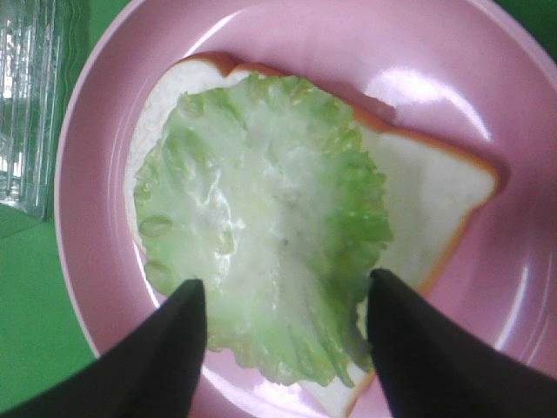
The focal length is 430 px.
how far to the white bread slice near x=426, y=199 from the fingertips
6.2 cm.
